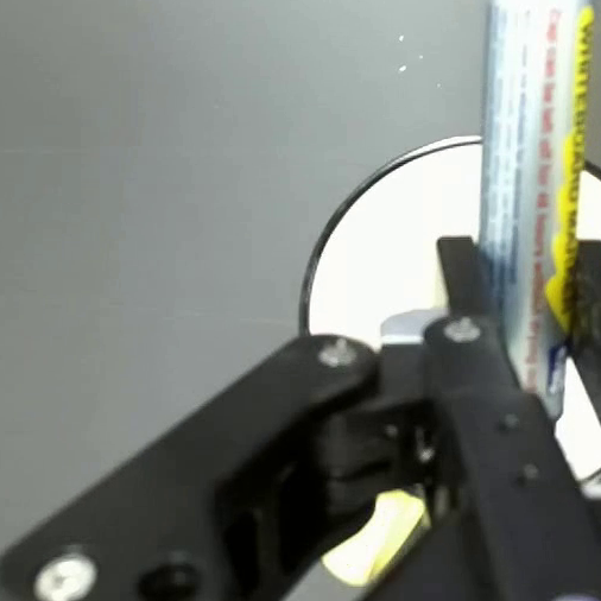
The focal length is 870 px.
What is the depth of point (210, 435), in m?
0.104
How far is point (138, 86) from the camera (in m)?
0.354
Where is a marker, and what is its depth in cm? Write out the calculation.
Pixel: (539, 86)
Endpoints: (485, 86), (587, 89)
Size in pixels = √((587 - 485)² + (89 - 86)²) = 102 px
Actual size ≈ 1.7 cm
Distance = focal length × actual size / size in pixels = 870 × 1.7 / 102 = 14.5 cm
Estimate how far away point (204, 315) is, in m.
0.322
